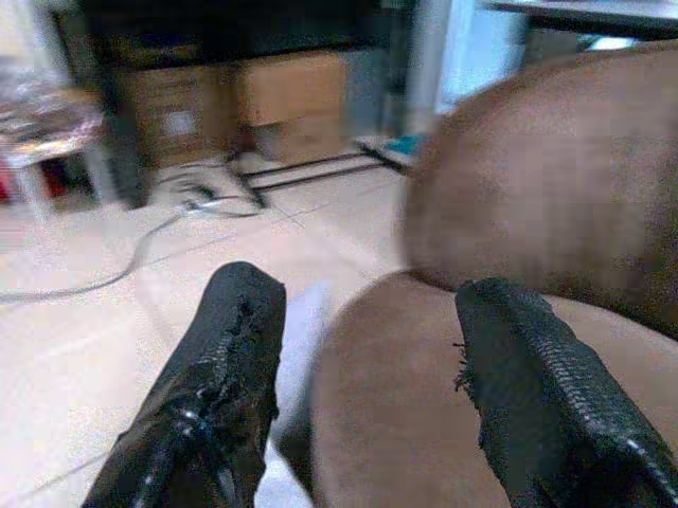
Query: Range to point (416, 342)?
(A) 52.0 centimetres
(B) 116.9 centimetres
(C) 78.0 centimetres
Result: (A) 52.0 centimetres
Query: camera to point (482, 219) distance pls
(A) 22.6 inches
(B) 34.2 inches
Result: (A) 22.6 inches
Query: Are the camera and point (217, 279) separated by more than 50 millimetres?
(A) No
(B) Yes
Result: (B) Yes
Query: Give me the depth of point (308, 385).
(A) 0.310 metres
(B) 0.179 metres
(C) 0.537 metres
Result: (C) 0.537 metres
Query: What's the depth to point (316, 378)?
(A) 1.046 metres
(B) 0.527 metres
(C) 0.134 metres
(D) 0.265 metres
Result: (B) 0.527 metres
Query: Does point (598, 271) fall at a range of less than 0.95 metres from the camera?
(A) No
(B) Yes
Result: (B) Yes
